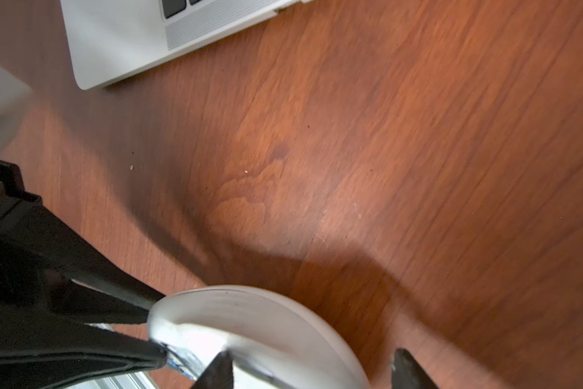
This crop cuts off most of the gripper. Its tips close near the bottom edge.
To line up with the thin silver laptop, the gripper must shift left.
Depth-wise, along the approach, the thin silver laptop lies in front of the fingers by eleven centimetres.
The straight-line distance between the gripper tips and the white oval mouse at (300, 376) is one centimetre.
